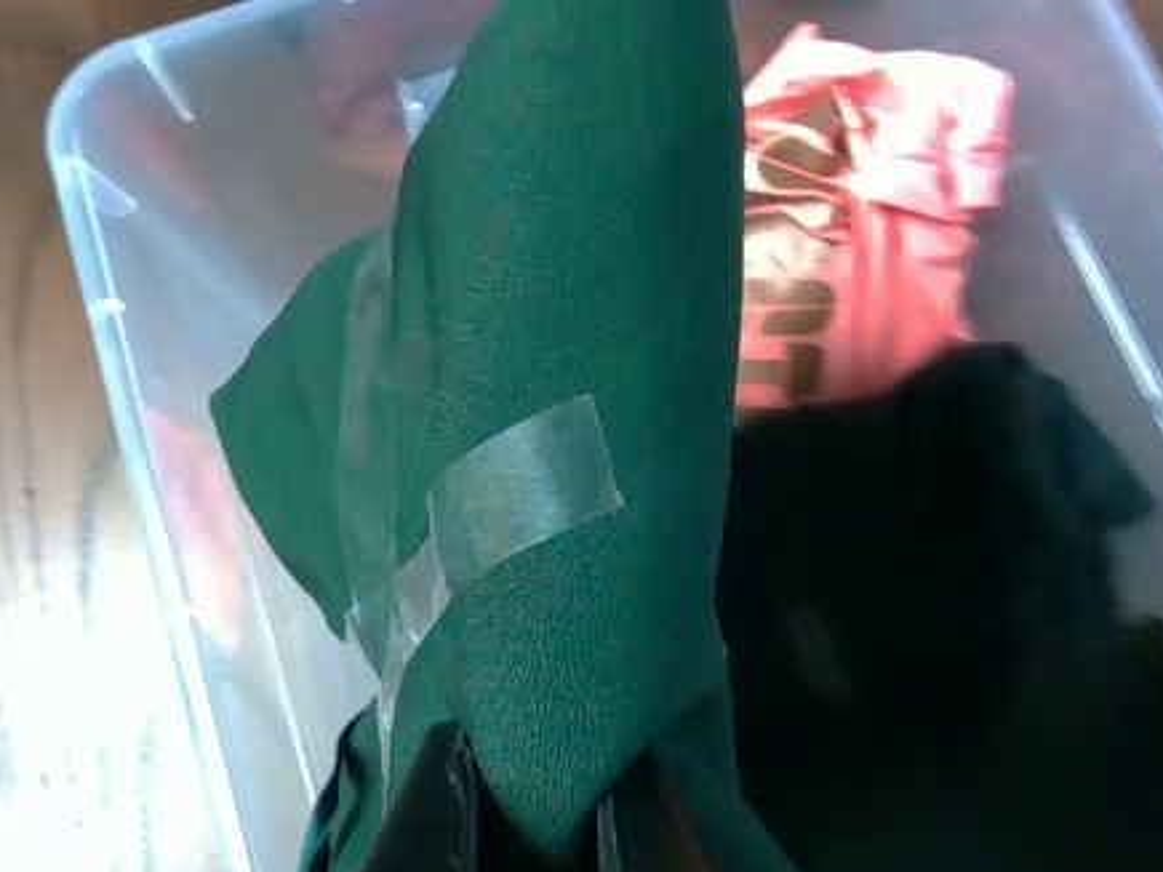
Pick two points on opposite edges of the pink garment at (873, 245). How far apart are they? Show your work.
True size ≈ 10.7 cm
Endpoints: (870, 394), (879, 55)
Apparent size = sqrt((879 - 870)^2 + (394 - 55)^2) = 339 px
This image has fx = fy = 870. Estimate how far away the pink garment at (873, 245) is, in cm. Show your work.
Depth = focal length * true size / apparent size = 870 * 10.7 / 339 = 27.5 cm
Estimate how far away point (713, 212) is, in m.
0.097
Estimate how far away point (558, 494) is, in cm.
9.0
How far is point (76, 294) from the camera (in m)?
0.359
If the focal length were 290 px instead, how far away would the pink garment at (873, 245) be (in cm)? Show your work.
Depth = focal length * true size / apparent size = 290 * 10.7 / 339 = 9.2 cm
